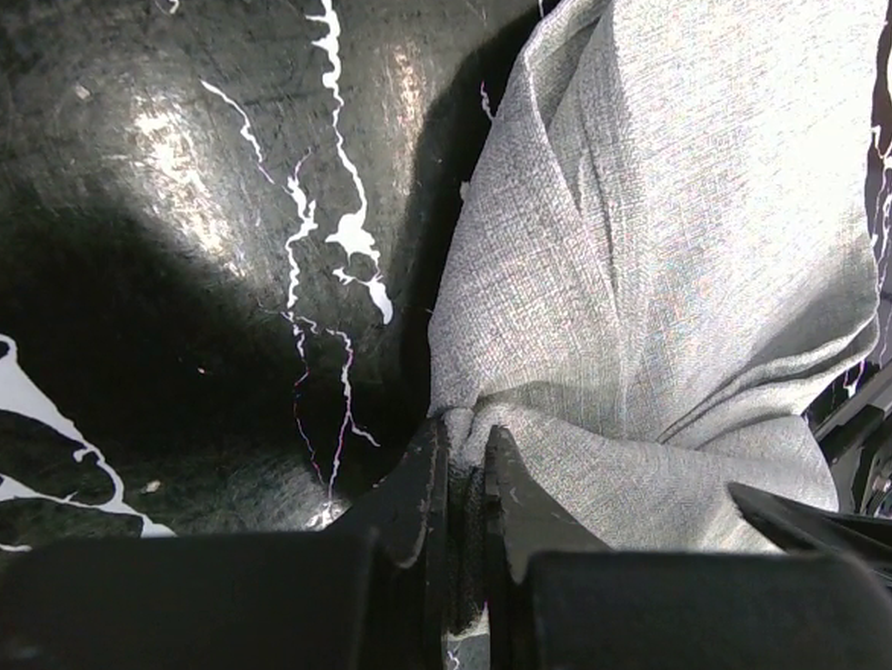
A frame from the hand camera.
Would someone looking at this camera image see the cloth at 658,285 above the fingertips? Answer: Yes.
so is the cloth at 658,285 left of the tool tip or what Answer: No
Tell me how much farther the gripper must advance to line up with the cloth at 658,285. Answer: About 6.3 centimeters.
